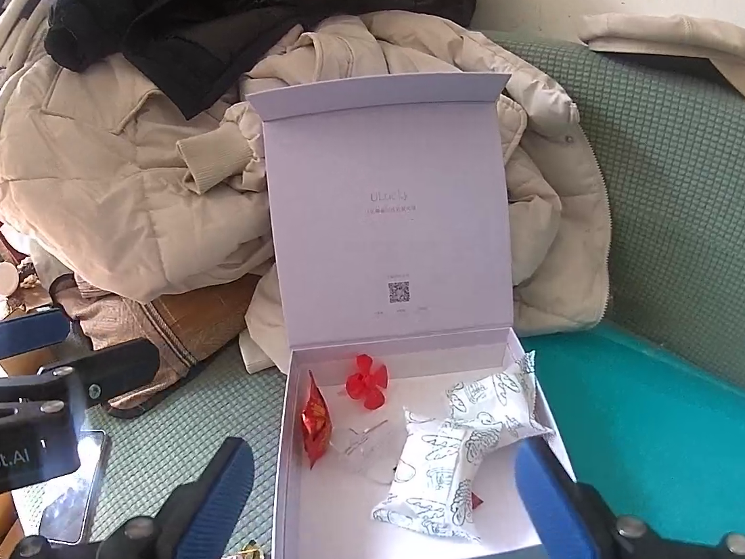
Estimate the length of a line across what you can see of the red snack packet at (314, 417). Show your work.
Actual span ≈ 7.6 cm
Endpoints: (309, 374), (320, 458)
Apparent span = √((320 − 309)² + (458 − 374)²) = 85 px
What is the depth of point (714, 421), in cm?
34.6
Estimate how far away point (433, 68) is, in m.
0.401
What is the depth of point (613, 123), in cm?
36.8
